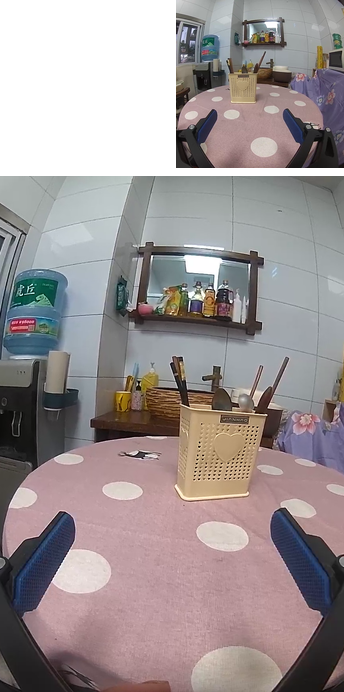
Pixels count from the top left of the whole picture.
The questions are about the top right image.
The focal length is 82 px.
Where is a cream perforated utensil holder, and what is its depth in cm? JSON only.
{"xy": [243, 88], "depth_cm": 40.1}
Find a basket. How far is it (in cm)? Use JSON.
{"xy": [262, 73], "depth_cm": 99.9}
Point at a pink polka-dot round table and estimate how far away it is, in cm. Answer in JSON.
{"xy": [250, 120], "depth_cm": 28.6}
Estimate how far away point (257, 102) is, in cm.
43.2
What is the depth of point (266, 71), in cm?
99.5
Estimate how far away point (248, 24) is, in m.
1.248
